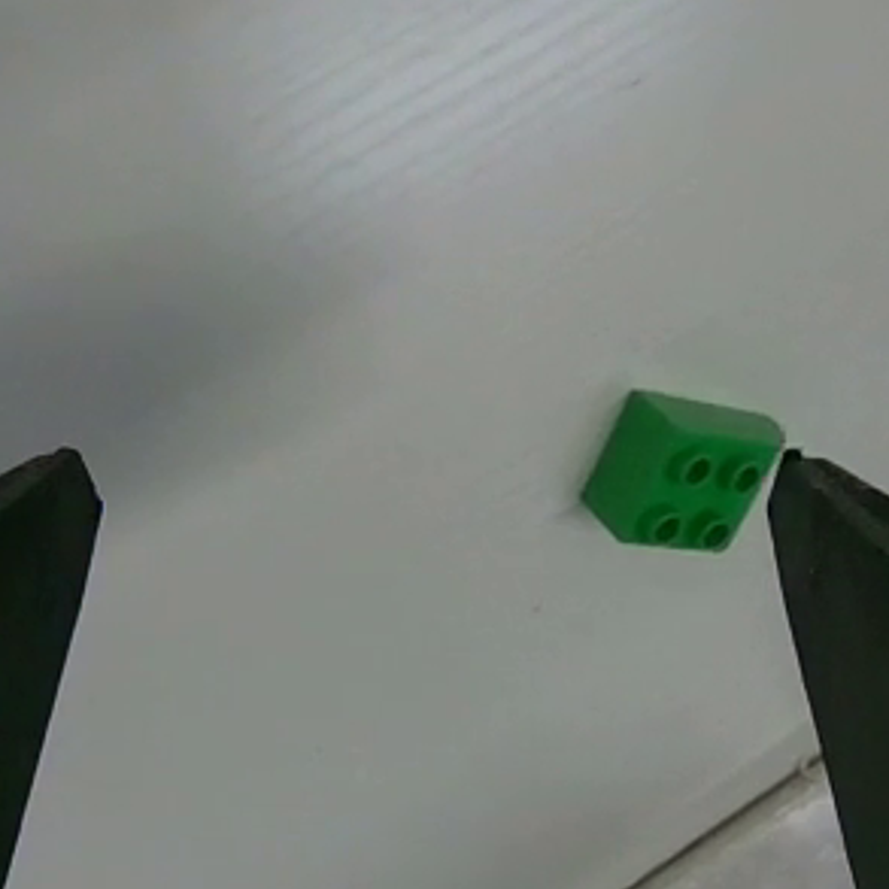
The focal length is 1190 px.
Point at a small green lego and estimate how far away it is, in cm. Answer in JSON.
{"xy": [684, 468], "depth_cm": 27.1}
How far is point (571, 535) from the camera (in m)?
0.296
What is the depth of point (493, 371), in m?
0.261
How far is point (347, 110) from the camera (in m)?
0.218
